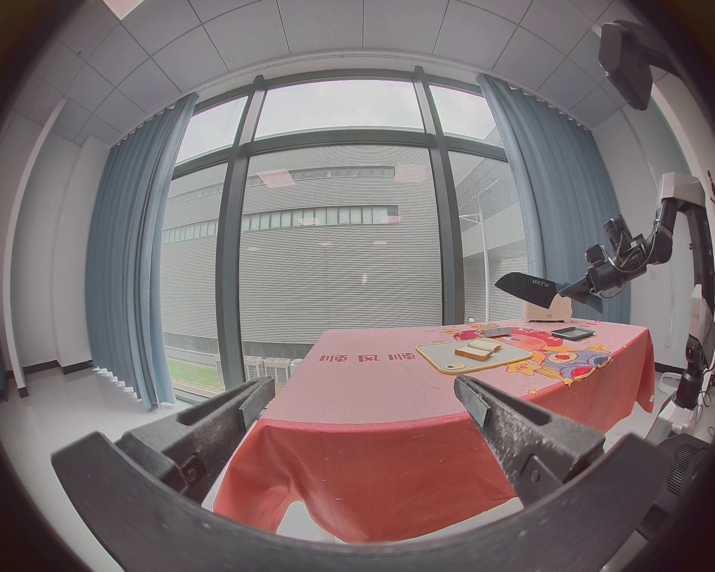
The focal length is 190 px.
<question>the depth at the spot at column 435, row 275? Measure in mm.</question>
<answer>The camera is 1193mm from the spot at column 435, row 275.</answer>
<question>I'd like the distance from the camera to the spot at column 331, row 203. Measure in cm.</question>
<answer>That's 118.6cm.</answer>
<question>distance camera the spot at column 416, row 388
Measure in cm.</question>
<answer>It's about 29.8cm away.</answer>
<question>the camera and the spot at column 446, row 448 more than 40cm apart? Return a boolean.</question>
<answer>False</answer>
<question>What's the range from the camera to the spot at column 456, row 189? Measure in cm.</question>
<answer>116.6cm.</answer>
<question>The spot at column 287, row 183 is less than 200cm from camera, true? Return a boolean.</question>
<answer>True</answer>
